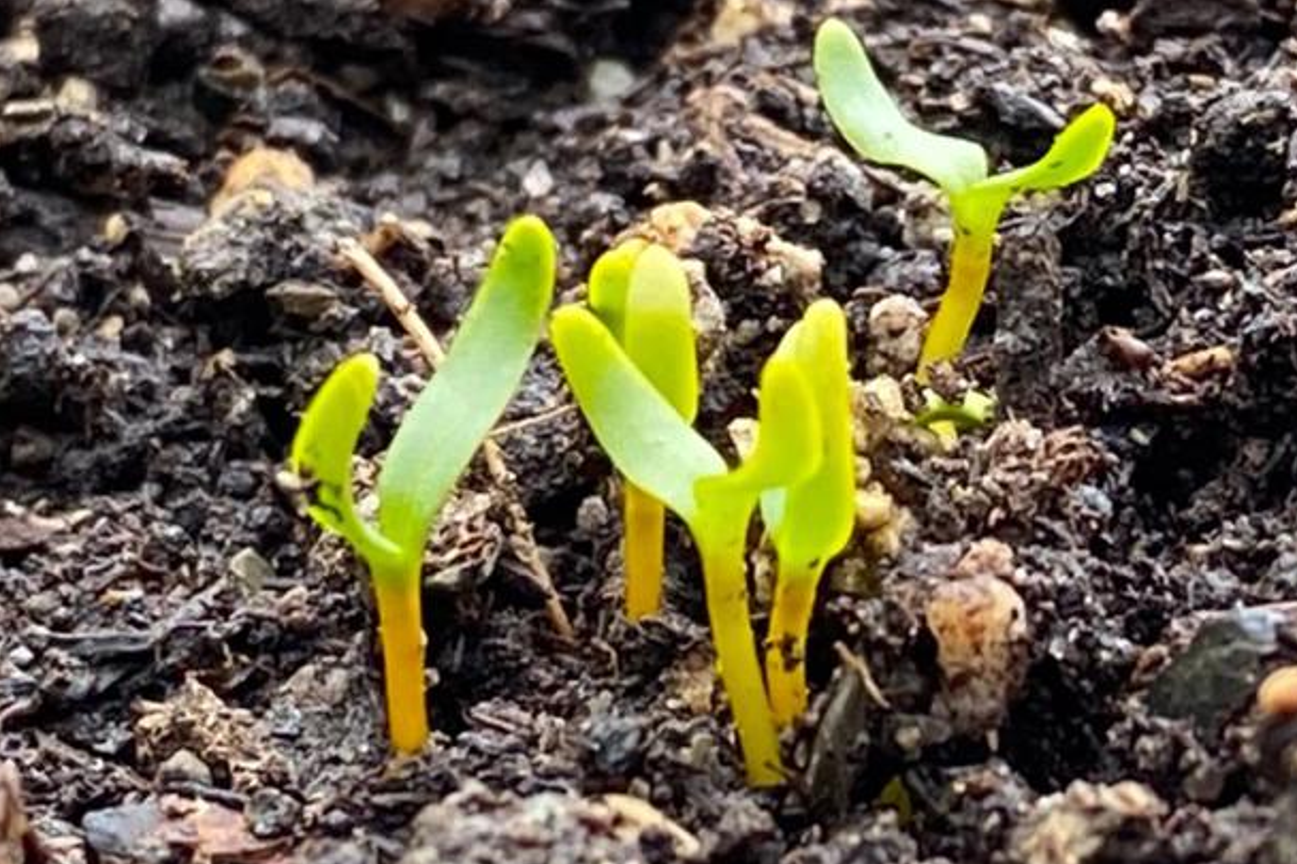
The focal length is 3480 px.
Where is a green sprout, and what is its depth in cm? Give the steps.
Location: (423, 453)
Opposite edges: (393, 743), (521, 218)
Size in pixels = √((521 − 393)² + (743 − 218)²) = 540 px
Actual size ≈ 2.3 cm
Depth = focal length × actual size ÷ size in pixels = 3480 × 2.3 ÷ 540 = 14.8 cm
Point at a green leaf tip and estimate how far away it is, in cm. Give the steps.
Location: (470, 387)
Opposite edges: (393, 540), (547, 229)
Size in pixels = √((547 − 393)² + (540 − 229)²) = 347 px
Actual size ≈ 1.5 cm
Depth = focal length × actual size ÷ size in pixels = 3480 × 1.5 ÷ 347 = 15.0 cm
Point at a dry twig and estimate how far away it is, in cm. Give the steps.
Location: (489, 449)
Opposite edges: (353, 240), (570, 641)
Size in pixels = √((570 − 353)² + (641 − 240)²) = 456 px
Actual size ≈ 2.4 cm
Depth = focal length × actual size ÷ size in pixels = 3480 × 2.4 ÷ 456 = 18.3 cm
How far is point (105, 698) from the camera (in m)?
0.174
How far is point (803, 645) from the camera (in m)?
0.154
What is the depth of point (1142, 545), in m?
0.167
